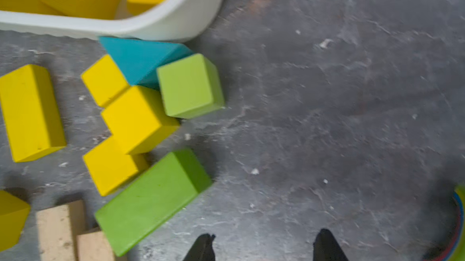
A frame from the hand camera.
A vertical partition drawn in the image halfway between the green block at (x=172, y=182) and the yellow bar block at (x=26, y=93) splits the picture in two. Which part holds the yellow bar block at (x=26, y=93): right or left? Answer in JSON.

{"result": "left"}

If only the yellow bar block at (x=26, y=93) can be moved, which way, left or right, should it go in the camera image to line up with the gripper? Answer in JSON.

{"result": "right"}

